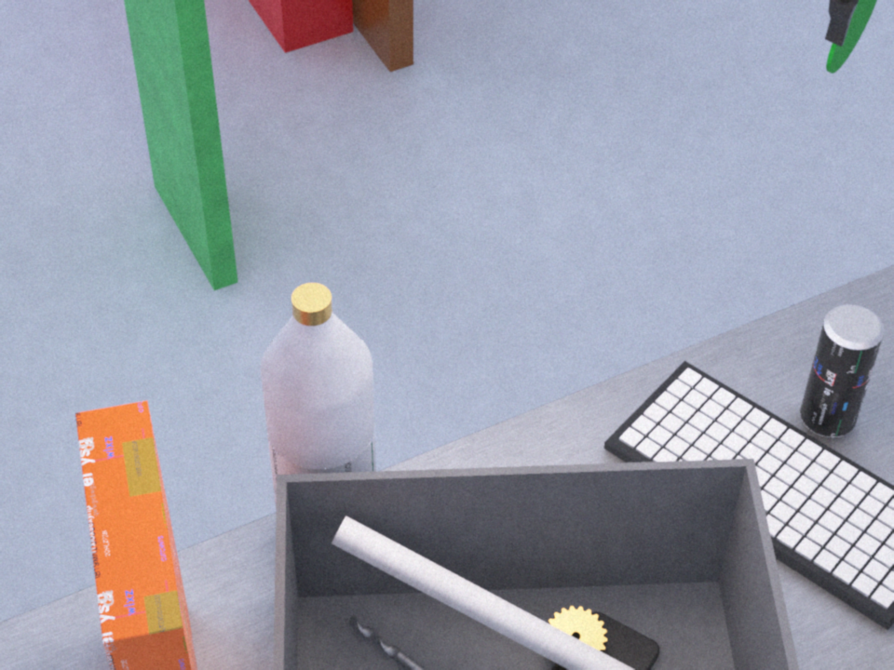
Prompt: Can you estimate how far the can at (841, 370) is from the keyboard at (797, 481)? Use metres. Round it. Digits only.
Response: 0.1

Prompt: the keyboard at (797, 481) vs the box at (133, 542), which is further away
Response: keyboard

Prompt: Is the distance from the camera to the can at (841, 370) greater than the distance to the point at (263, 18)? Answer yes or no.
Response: no

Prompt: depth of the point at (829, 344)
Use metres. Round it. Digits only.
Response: 1.5

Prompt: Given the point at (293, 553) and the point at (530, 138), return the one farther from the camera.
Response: point at (530, 138)

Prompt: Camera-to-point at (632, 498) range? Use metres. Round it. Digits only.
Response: 1.4

